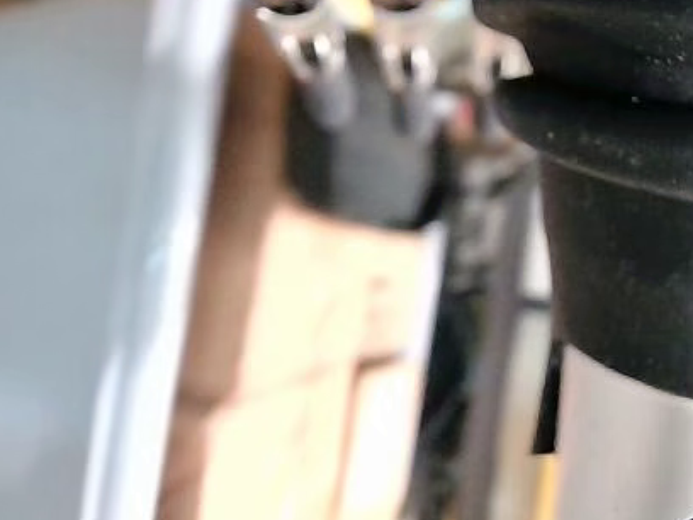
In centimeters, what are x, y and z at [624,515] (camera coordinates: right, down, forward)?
(5.3, 4.9, 9.3)

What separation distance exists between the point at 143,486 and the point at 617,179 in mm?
302

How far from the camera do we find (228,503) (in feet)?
1.137

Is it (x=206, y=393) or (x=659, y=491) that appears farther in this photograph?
(x=206, y=393)

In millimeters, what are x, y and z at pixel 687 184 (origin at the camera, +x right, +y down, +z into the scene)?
(44, -10, 59)

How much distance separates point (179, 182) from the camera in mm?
278

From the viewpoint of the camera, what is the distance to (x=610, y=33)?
60 millimetres

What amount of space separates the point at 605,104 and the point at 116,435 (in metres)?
0.292

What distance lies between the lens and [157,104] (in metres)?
0.280

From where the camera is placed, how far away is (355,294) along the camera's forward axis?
41.0 cm

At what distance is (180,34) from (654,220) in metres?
0.261

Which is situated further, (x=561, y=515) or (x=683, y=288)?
(x=561, y=515)

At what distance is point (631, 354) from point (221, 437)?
291 millimetres

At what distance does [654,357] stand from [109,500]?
0.960ft

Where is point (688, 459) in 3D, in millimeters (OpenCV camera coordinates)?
(59, 35, 83)

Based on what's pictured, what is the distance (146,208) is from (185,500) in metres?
0.178

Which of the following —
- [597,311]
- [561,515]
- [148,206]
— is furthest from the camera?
[148,206]

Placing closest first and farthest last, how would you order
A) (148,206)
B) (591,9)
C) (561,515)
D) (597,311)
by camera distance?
(591,9)
(597,311)
(561,515)
(148,206)

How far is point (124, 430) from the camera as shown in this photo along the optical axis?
290mm

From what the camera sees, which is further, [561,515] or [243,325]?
[243,325]

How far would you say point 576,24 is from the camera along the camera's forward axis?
0.063 metres

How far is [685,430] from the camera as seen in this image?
81 millimetres

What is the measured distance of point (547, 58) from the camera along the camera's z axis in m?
0.070
